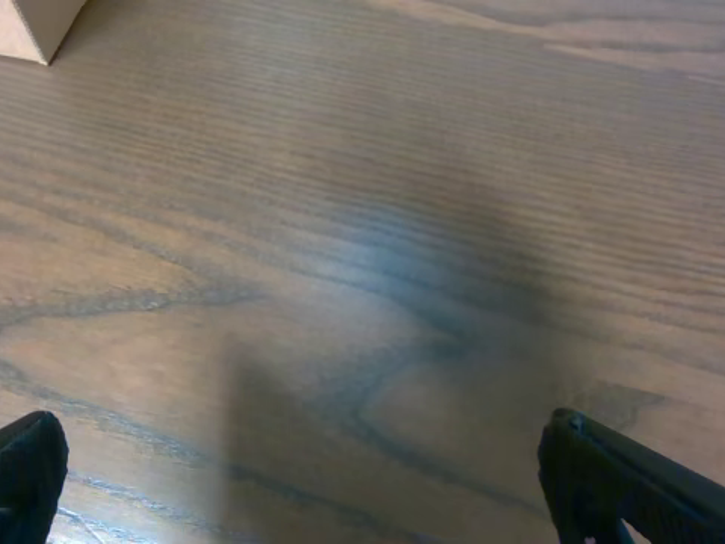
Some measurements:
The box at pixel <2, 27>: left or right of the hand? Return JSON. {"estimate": "left"}
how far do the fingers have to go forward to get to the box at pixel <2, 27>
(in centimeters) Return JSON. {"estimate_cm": 17.4}
